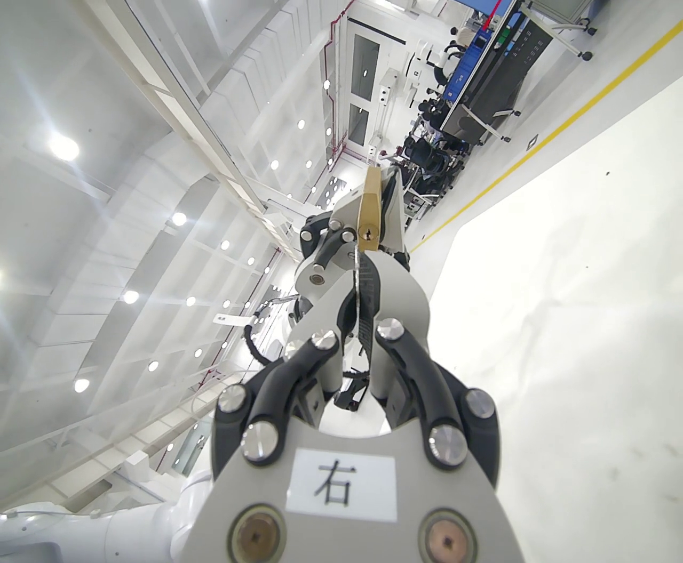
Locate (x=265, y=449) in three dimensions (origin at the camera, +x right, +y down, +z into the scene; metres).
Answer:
(-0.019, 0.048, 0.063)

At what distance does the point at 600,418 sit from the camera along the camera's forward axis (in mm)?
188

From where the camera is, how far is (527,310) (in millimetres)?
325

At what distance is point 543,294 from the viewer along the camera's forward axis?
30.9 centimetres

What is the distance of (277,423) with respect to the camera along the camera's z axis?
0.070 m

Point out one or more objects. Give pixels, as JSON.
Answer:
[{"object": "thin silver key", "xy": [357, 272]}, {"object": "keyhole", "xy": [368, 232]}]

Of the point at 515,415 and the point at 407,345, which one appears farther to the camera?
the point at 515,415

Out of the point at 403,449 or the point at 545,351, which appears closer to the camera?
the point at 403,449

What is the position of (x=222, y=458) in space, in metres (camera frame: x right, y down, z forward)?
(-0.033, 0.054, 0.067)

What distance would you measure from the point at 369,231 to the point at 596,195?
0.327m

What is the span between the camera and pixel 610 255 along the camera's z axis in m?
0.245

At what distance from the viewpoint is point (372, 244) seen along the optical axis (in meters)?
0.169

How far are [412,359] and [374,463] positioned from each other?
1.31 inches

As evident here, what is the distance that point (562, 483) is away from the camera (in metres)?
0.188

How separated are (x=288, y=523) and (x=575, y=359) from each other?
0.994 feet

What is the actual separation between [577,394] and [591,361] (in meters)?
0.033

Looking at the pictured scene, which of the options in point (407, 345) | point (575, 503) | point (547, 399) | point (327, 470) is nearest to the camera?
point (327, 470)

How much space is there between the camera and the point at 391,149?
6.846m
